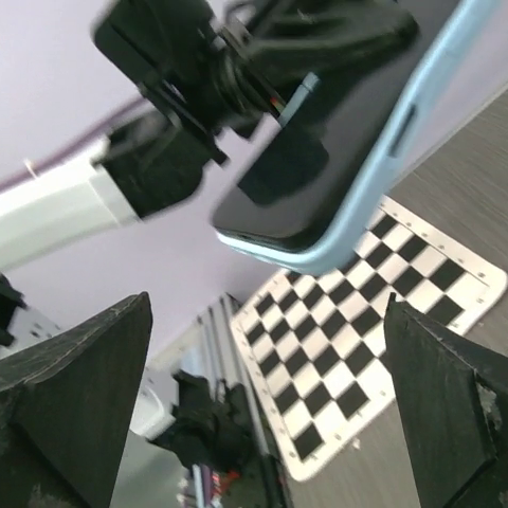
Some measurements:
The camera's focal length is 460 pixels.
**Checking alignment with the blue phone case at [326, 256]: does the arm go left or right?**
Right

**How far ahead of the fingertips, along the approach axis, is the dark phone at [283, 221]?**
2.0 cm

